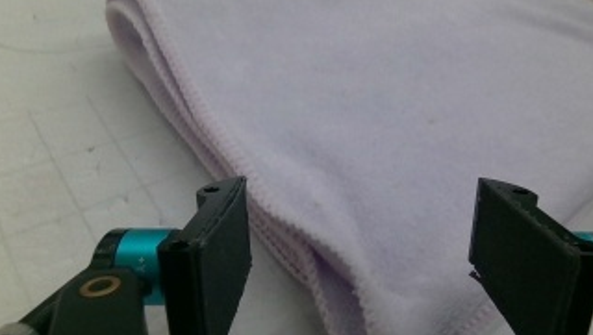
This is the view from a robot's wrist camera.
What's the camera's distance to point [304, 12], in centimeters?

21.4

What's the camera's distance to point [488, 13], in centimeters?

26.8

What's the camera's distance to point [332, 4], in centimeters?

22.5

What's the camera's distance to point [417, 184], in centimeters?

16.1

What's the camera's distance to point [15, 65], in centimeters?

16.5

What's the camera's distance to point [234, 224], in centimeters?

8.3

